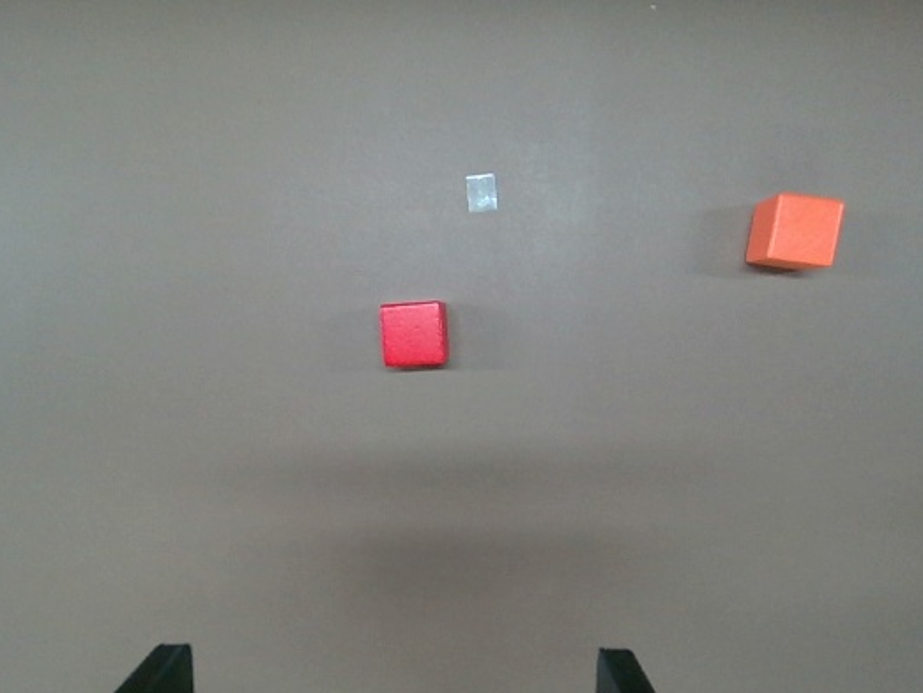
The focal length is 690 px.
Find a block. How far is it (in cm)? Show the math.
Position in the image: (794, 236)
Endpoints: (752, 225), (837, 237)
Size in the image = √((837 − 752)² + (237 − 225)²) = 86 px
Real size ≈ 6.1 cm
Depth = focal length × real size / size in the image = 690 × 6.1 / 86 = 48.9 cm
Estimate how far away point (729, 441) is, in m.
0.580
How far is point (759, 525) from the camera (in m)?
0.589
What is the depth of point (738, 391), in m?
0.574
